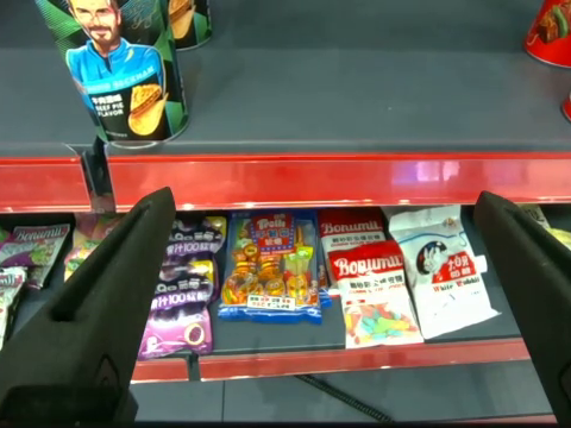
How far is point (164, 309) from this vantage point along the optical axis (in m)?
0.611

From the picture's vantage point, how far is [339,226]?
0.727m

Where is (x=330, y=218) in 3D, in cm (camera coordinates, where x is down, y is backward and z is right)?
(0.9, -74.9, 8.6)

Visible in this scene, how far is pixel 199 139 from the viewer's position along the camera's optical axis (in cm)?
27.7

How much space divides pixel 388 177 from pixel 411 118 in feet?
0.187

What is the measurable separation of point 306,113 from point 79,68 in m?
0.154

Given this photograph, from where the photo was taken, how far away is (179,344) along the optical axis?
58.2cm

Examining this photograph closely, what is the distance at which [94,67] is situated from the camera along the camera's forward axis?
0.754 ft

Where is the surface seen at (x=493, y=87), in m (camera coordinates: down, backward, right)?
(-0.111, -0.335, 0.182)

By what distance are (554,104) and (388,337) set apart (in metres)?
0.408

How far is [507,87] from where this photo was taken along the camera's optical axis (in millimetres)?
335

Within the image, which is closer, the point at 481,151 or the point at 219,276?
the point at 481,151

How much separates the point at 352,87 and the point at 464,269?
0.448m

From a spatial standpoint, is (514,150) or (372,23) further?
(372,23)

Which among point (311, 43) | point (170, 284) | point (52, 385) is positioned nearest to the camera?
point (52, 385)

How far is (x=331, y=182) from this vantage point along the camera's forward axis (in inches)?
11.09

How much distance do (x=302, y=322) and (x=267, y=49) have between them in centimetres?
41.1

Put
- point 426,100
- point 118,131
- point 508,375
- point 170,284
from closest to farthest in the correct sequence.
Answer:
point 118,131
point 426,100
point 170,284
point 508,375

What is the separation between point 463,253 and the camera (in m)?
0.658

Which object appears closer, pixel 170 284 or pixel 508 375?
pixel 170 284

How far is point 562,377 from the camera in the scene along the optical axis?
0.263 ft

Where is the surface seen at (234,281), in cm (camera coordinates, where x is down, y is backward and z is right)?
(10.9, -62.8, -8.1)

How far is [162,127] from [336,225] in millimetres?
505
